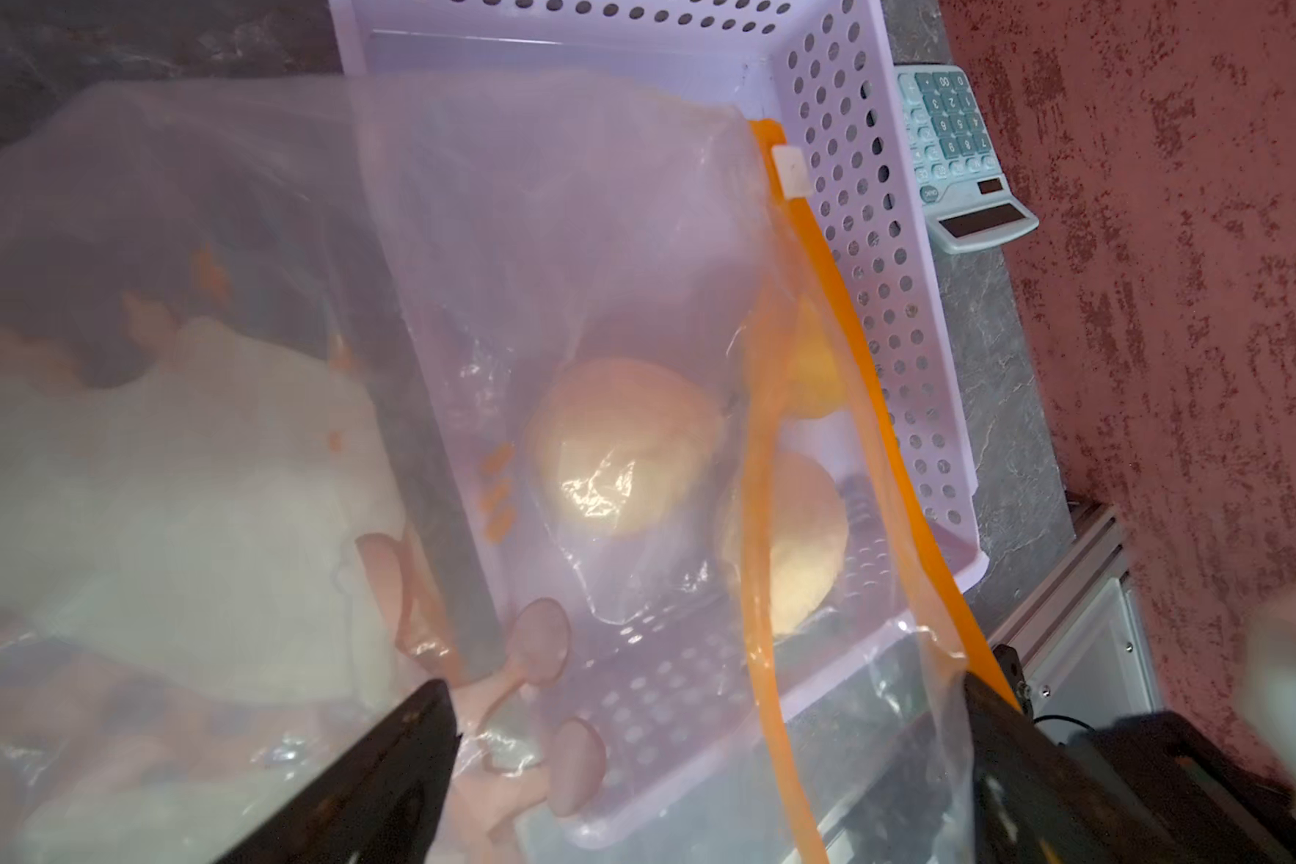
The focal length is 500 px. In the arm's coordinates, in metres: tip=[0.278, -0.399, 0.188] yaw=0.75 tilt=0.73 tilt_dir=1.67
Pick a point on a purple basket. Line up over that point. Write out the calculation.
Purple basket: at (861, 211)
Spot straight below the gripper: (534, 558)
Gap right in the image ≈ 0.180 m
Gap up in the image ≈ 0.189 m
Image right, in the arm's axes = (cos(yaw), sin(yaw)) = (cos(0.75), sin(0.75)) = (0.732, 0.682)
Image up, in the arm's axes = (-sin(yaw), cos(yaw)) = (-0.682, 0.732)
Move = gap right * image right + gap up * image up = 0.180 * (0.732, 0.682) + 0.189 * (-0.682, 0.732) = (0.003, 0.261) m
New position = tip + move = (0.278, -0.399) + (0.003, 0.261) = (0.281, -0.138) m
Distance to move = sqrt(0.003^2 + 0.261^2) = 0.261 m
Lined up before moving (within 0.02 m)? 0.261 >= 0.02, so no
